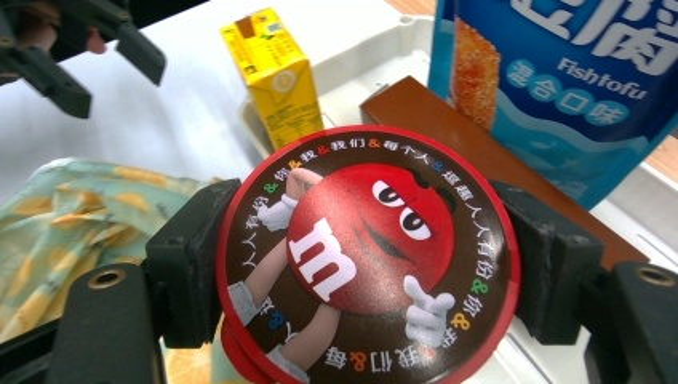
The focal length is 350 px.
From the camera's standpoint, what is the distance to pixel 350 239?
78mm

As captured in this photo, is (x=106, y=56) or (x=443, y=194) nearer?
(x=443, y=194)

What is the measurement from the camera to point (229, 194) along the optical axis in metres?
0.09

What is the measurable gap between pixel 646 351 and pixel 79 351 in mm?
80

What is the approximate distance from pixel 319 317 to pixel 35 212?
27.1 centimetres

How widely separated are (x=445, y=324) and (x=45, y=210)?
289 millimetres

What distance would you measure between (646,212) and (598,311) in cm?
23.2

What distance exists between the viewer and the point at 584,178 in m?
0.21

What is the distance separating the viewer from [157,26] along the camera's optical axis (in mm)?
446

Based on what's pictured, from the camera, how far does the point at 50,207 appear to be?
0.25 m

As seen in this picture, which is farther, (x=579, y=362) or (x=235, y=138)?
(x=235, y=138)

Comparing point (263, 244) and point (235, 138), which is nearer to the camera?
point (263, 244)

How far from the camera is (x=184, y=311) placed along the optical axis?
69 mm

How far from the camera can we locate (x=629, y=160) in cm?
18.7

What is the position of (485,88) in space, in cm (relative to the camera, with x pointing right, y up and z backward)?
(9.1, 6.4, -21.4)

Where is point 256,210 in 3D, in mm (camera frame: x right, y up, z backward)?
(-19, -4, -82)

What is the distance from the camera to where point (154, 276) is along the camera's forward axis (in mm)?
67

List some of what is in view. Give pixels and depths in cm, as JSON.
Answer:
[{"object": "round candy tub", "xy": [368, 253], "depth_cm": 7.7}]
